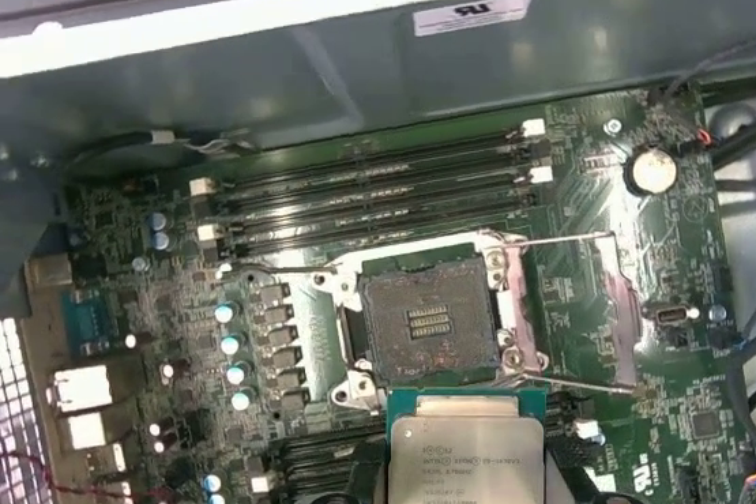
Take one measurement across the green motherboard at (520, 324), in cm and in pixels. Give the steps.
Actual size ≈ 28.3 cm
Endpoints: (143, 378), (729, 295)
Size in the image = √((729 - 143)² + (378 - 295)²) = 592 px
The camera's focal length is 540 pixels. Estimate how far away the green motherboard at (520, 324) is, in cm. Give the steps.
Depth = focal length × actual size / size in the image = 540 × 28.3 / 592 = 25.8 cm
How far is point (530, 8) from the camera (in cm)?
14.4
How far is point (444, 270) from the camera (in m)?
0.252
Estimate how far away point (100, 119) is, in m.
0.175
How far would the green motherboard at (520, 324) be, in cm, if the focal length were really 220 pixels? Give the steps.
Depth = focal length × actual size / size in the image = 220 × 28.3 / 592 = 10.5 cm
